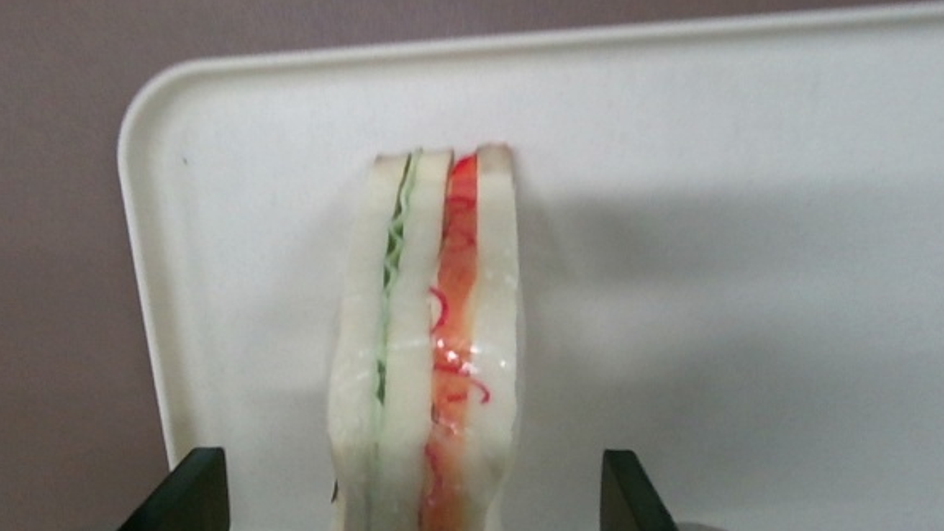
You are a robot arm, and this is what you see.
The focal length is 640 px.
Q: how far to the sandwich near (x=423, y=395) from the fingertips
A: 22 mm
